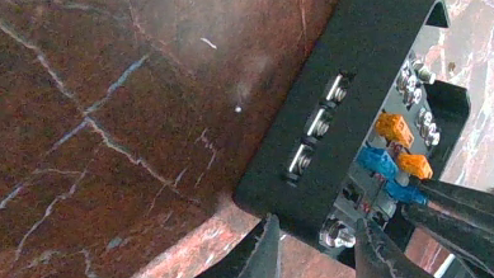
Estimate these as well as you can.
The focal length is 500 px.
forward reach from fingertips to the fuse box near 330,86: 3.3 cm
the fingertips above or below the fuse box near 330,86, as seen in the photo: below
